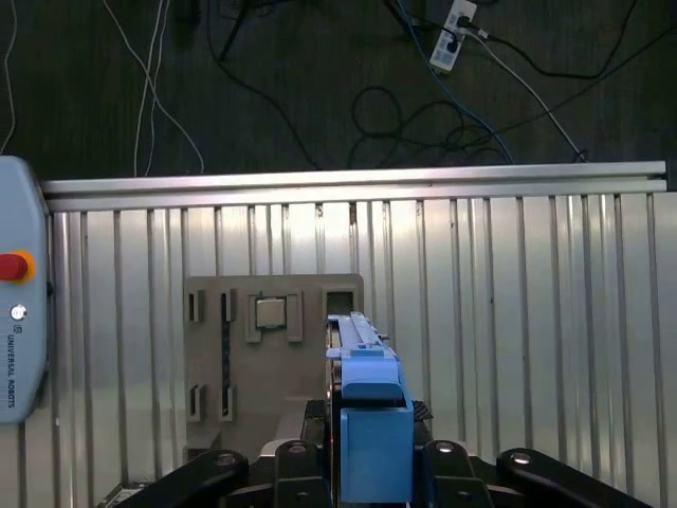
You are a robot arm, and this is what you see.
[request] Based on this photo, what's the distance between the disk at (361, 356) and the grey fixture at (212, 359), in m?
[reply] 0.390 meters
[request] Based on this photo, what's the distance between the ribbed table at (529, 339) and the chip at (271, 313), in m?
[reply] 0.307 meters
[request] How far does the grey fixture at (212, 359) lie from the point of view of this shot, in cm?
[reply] 48.4 centimeters
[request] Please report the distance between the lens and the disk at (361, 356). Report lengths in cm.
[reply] 13.5 centimeters
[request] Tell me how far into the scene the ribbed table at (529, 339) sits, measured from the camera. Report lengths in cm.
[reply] 49.8 centimeters
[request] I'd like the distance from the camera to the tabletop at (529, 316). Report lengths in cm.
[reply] 49.9 centimeters
